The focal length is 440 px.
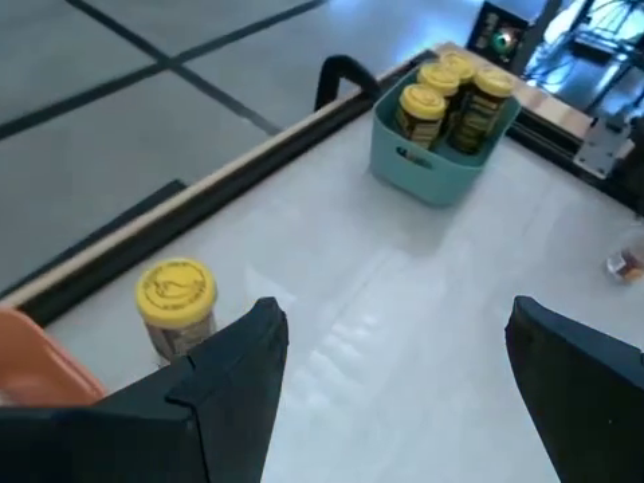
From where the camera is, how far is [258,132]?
183.9cm

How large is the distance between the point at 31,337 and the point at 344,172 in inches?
14.15

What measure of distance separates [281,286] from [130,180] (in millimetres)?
1345

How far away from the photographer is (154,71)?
1992 millimetres

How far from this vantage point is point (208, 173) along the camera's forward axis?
1659 millimetres

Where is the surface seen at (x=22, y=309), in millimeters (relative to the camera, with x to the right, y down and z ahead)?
(-242, 55, 368)

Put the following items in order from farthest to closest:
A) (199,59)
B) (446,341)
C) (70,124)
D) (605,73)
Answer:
1. (605,73)
2. (199,59)
3. (70,124)
4. (446,341)

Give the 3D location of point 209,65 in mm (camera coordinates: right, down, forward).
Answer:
(-521, -828, 2084)

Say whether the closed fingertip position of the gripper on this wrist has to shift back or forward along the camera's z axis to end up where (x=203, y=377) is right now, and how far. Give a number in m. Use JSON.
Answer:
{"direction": "back", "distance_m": 0.041}

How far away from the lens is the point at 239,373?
0.074 meters

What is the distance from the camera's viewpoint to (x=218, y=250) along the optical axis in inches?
17.58

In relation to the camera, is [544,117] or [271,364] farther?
[544,117]

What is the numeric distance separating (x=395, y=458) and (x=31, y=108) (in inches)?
76.57

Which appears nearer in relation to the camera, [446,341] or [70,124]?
[446,341]

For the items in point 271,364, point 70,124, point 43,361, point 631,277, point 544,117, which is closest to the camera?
point 271,364

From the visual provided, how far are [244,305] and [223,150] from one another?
142.9 centimetres

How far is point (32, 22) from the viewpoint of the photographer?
6.862 feet

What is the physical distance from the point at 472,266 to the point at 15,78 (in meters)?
2.061

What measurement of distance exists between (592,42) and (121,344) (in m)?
3.012

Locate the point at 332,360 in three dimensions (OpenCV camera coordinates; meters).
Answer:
(0.010, 0.106, 0.389)

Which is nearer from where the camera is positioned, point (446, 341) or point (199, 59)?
point (446, 341)

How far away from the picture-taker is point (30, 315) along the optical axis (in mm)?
368

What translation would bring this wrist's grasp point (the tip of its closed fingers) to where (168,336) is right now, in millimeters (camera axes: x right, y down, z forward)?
(-122, 44, 192)

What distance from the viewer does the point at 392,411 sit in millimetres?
367

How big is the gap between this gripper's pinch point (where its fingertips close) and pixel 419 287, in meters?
0.354

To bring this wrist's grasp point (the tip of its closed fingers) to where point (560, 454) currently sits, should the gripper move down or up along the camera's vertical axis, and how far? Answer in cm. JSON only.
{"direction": "down", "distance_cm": 2.1}

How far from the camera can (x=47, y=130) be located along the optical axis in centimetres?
167.9
